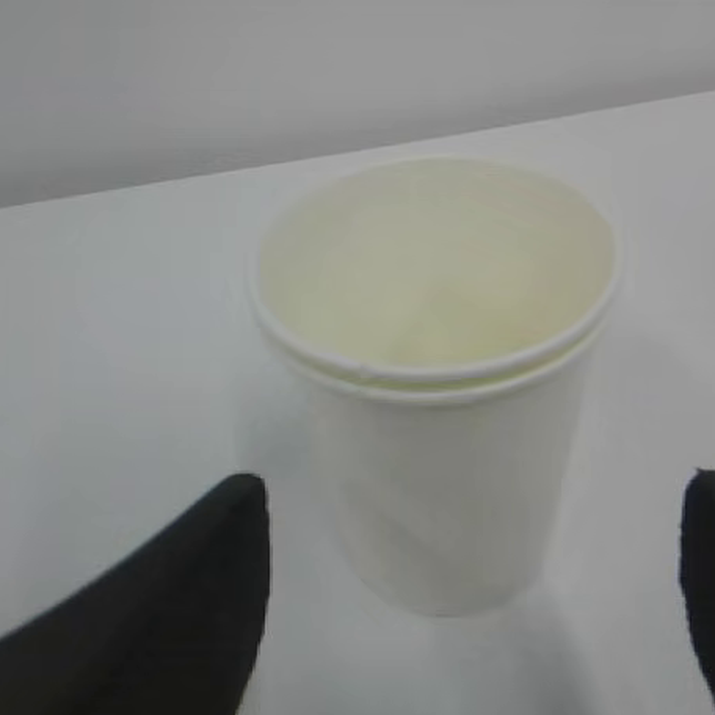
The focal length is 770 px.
Could you tell me how far to the left or right the paper cup at (x=439, y=386) is from the fingers (mm)? Roughly is fine. Positive means right. -> -6
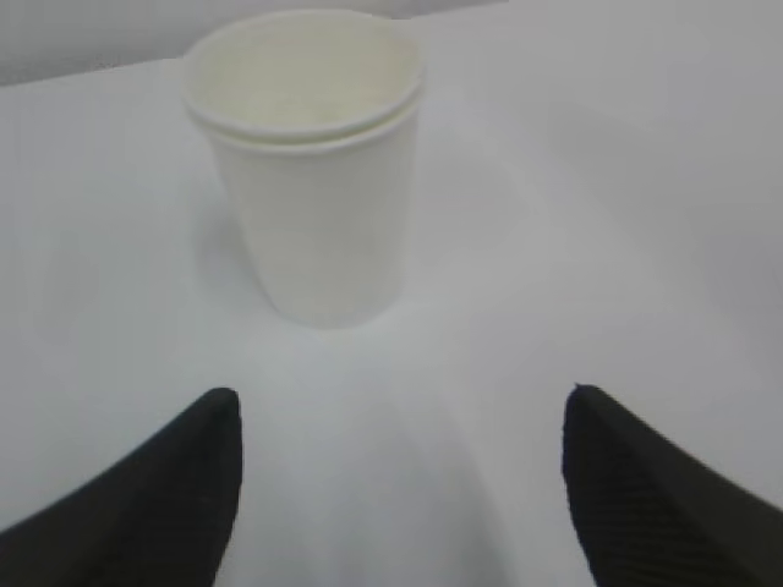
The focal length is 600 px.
Could you tell me how far to the left or right the paper cup at (x=312, y=165) is from the fingers (mm)? Roughly is fine. Use signs: + is right. -> -23
